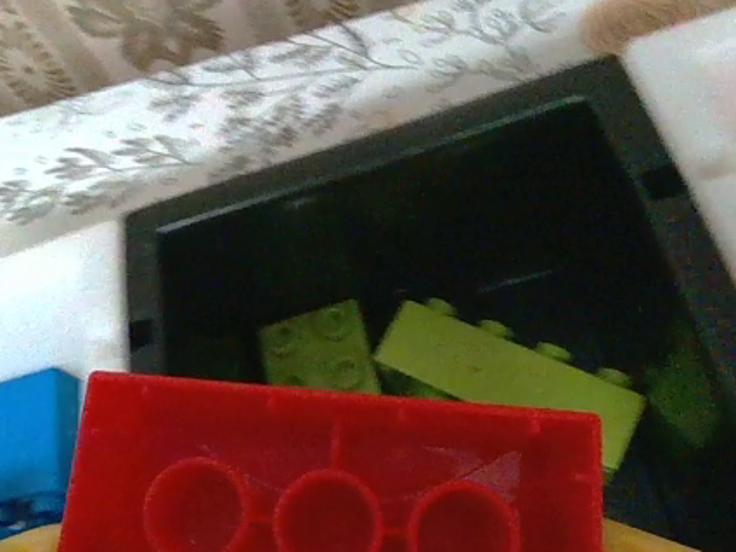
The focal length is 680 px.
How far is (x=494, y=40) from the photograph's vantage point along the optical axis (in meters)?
0.263

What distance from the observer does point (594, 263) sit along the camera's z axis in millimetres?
175

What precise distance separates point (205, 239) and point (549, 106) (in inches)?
3.22

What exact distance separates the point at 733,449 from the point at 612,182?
2.23 inches

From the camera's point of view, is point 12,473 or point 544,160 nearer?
point 544,160

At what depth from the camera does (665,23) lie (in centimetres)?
24.9

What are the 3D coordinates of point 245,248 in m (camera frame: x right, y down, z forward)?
(-0.030, -0.007, 0.162)

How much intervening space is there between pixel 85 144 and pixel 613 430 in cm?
24.2

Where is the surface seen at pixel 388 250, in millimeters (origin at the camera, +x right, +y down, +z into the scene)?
(5, -7, 176)

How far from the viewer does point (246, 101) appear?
0.914 feet

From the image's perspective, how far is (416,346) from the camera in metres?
0.178

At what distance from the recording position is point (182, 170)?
0.885 ft

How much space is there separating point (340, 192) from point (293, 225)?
1.4cm

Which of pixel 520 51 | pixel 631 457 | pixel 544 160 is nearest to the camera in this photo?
pixel 544 160

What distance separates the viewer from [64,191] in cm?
28.0

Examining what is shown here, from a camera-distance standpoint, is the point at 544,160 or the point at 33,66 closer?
the point at 544,160

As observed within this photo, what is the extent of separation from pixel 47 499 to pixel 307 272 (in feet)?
0.325

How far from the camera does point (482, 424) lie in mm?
79

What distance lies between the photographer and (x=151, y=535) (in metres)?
0.075

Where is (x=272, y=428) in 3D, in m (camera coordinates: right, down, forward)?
(-0.012, 0.019, 0.081)

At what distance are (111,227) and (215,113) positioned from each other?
0.428 ft

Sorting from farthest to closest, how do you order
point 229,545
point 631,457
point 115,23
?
point 115,23 > point 631,457 > point 229,545

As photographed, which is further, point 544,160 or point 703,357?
point 544,160
